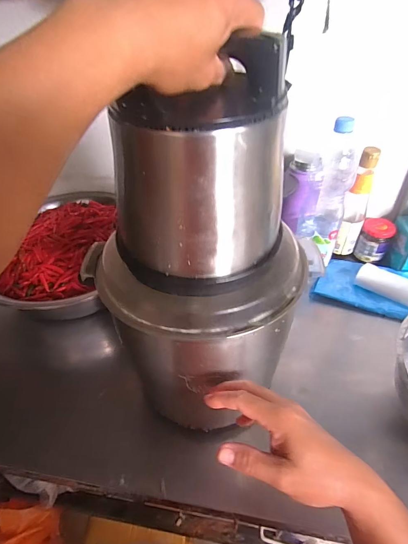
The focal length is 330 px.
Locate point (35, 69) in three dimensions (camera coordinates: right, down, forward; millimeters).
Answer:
(-88, -105, 168)

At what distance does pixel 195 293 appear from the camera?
0.331 metres

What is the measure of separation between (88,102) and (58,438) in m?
0.859

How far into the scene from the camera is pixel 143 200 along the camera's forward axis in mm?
315

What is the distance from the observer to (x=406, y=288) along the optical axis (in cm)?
69.8

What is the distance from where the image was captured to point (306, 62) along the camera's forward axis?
78.1cm

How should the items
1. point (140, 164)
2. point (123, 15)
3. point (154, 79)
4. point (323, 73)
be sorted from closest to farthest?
point (123, 15) < point (154, 79) < point (140, 164) < point (323, 73)

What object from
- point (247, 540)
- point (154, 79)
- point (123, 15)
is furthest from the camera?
point (247, 540)

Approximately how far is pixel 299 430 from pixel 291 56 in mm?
802

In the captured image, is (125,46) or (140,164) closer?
(125,46)

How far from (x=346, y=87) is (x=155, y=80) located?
71.7cm

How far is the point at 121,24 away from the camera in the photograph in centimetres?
18.5

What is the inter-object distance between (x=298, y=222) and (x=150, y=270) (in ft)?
1.570

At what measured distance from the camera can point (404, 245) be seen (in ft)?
2.446

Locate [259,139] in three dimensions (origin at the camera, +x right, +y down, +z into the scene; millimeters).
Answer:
(47, -115, 293)

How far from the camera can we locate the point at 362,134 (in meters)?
0.796

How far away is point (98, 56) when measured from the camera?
182 mm

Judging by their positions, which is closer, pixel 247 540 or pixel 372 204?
pixel 247 540

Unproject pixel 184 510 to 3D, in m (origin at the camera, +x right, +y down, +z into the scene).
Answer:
(-0.048, 0.564, 0.752)

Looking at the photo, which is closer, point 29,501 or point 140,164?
point 140,164

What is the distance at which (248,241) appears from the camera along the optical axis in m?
0.347

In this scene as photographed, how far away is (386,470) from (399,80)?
28.57 inches
